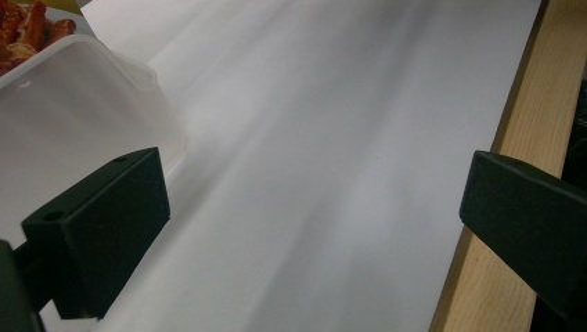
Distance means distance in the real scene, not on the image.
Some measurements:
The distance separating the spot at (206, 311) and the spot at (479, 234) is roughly 11.7 centimeters.
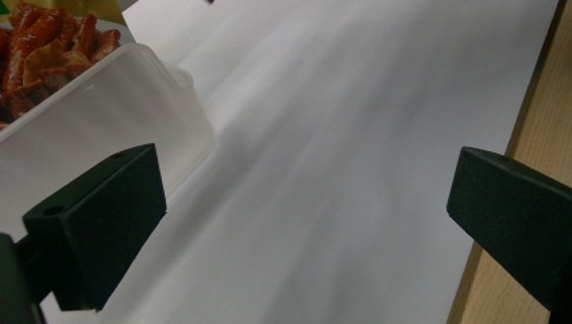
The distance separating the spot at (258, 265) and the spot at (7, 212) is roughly 11.2 centimeters.
